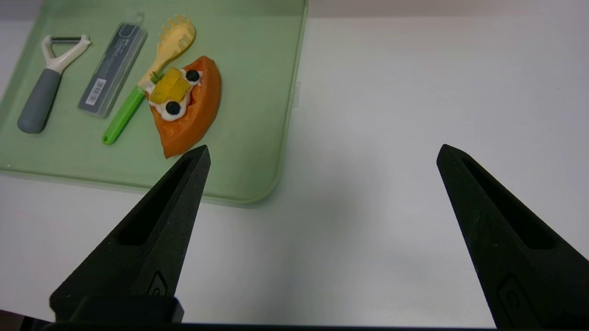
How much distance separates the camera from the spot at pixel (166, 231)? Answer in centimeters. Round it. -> 8
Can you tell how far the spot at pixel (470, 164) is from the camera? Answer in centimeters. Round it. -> 10
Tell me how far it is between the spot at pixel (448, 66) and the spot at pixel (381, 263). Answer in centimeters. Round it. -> 21
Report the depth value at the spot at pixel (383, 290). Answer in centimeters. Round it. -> 25
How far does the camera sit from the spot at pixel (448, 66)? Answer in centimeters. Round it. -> 30
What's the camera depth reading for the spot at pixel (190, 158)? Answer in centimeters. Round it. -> 11
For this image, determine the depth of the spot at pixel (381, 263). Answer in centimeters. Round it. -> 26
